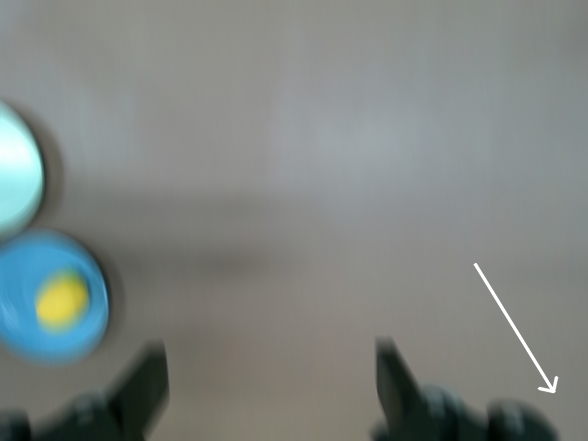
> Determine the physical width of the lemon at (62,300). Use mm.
82
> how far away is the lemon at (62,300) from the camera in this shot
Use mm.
513
